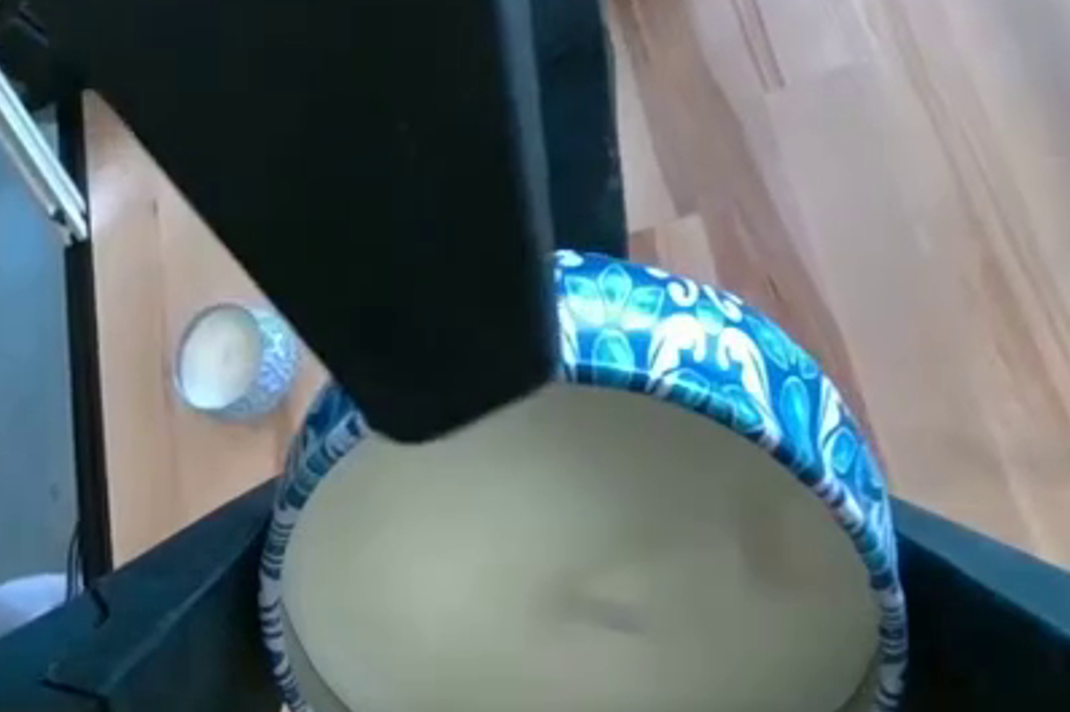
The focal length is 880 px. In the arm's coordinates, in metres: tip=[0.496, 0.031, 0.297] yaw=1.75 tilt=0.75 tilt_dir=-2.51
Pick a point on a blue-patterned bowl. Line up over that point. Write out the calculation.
Blue-patterned bowl: at (590, 546)
Going straight down, the gripper lands at: (579, 510)
Error right in the image ≈ 0.003 m
Error up in the image ≈ -0.005 m
Image right, in the arm's axes = (cos(yaw), sin(yaw)) = (cos(1.75), sin(1.75)) = (-0.178, 0.984)
Image up, in the arm's axes = (-sin(yaw), cos(yaw)) = (-0.984, -0.178)
Move = error right × image right + error up × image up = 0.003 × (-0.178, 0.984) + (-0.005) × (-0.984, -0.178) = (0.004, 0.004) m
New position = tip + move = (0.496, 0.031) + (0.004, 0.004) = (0.500, 0.035) m
Distance to move = √(0.004² + 0.004²) = 0.006 m
Lined up before moving (within 0.02 m)? 0.006 < 0.02, so yes
